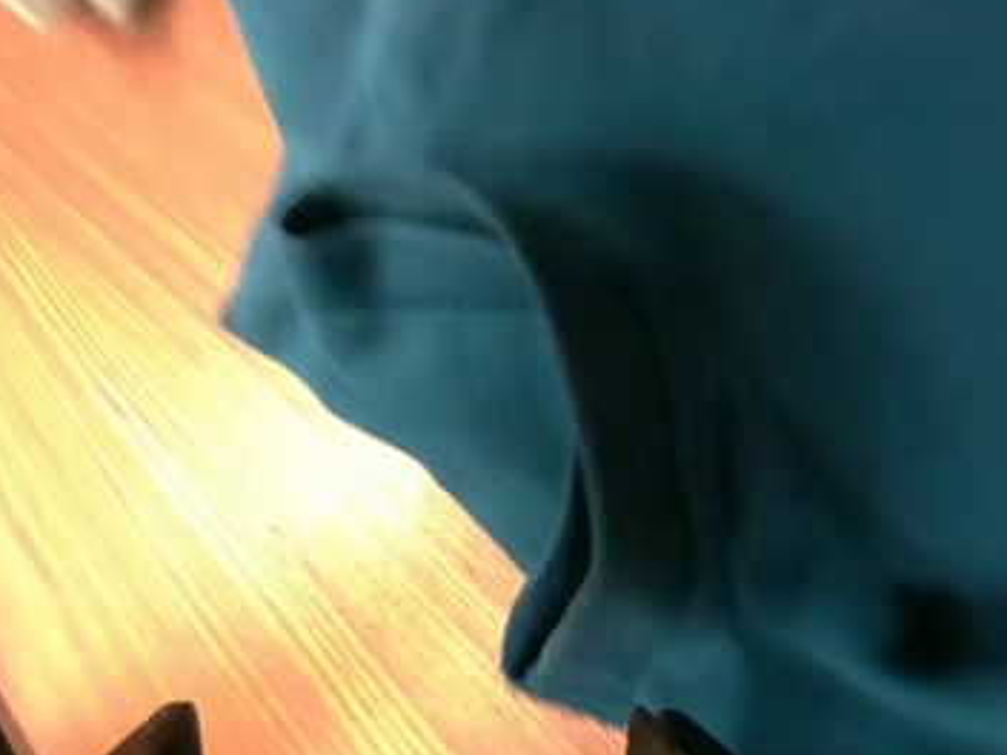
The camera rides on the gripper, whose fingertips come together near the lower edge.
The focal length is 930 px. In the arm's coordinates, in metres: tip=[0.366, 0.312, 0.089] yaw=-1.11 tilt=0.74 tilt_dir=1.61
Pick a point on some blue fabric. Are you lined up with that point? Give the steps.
Blue fabric: at (811, 238)
Where the gripper would land if lowered straight down: (752, 560)
Offset right in the picture ~ 0.004 m
Offset up in the picture ~ 0.054 m
Picture right, in the arm's axes = (cos(yaw), sin(yaw)) = (cos(-1.11), sin(-1.11)) = (0.445, -0.896)
Picture up, in the arm's axes = (-sin(yaw), cos(yaw)) = (0.896, 0.445)
Move = offset right * picture right + offset up * picture up = 0.004 * (0.445, -0.896) + 0.054 * (0.896, 0.445) = (0.050, 0.020) m
Goal = tip + move = (0.366, 0.312) + (0.050, 0.020) = (0.416, 0.332) m
Length of the move = sqrt(0.050**2 + 0.020**2) = 0.054 m
Lined up (within 0.02 m)? 0.054 >= 0.02, so no
